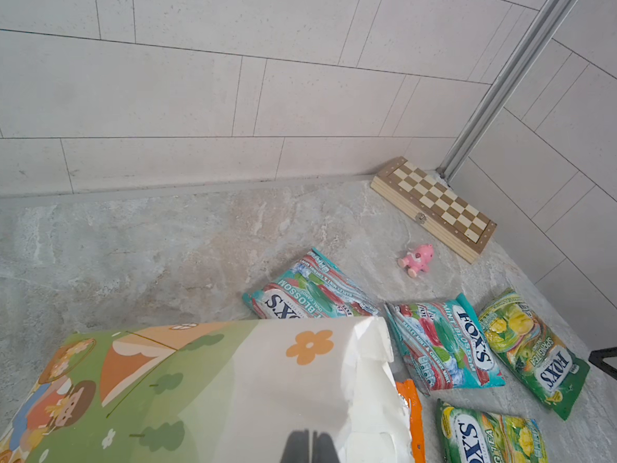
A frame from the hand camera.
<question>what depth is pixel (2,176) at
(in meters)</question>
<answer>0.462 m</answer>
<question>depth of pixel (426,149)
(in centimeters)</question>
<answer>82.7 cm</answer>
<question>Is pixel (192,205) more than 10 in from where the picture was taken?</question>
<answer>yes</answer>
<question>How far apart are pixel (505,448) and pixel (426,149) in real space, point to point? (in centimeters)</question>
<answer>58.9 cm</answer>
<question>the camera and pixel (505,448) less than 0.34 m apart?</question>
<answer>no</answer>
